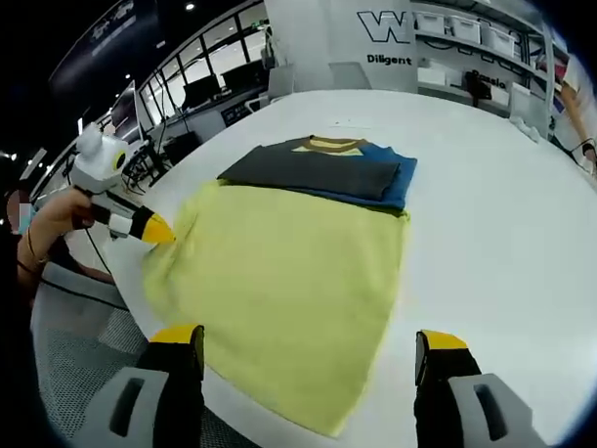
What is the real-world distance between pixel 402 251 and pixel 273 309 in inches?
5.54

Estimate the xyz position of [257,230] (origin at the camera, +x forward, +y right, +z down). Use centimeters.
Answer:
(26.1, -5.3, 0.8)

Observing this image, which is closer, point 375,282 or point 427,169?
point 375,282

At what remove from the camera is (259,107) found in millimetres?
2093

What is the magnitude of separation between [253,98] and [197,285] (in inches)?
95.16

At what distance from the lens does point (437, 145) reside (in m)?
0.337

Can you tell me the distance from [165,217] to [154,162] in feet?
1.888

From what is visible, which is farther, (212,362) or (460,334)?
(212,362)

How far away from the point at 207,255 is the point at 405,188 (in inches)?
10.97

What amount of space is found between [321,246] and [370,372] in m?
0.136

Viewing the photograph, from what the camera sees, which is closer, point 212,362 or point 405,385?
point 405,385

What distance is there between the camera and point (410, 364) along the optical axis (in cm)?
11.6

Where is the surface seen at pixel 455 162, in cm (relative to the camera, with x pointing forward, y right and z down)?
(28.3, 28.5, -11.7)

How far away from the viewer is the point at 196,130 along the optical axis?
2.109 m

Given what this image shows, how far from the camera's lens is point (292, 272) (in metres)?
0.205

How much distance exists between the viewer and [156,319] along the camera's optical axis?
19.2 centimetres

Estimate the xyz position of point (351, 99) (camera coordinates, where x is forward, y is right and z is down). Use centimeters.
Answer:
(70.4, 20.8, -50.7)

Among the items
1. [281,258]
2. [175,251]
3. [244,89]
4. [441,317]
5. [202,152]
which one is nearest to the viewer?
[441,317]

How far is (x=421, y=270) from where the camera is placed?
0.172 m

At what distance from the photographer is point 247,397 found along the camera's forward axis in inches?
4.81

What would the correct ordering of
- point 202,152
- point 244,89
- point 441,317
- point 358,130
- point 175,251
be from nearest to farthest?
1. point 441,317
2. point 175,251
3. point 358,130
4. point 202,152
5. point 244,89

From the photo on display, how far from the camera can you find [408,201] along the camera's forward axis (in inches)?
9.44

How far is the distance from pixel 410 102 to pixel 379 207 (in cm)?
67.0
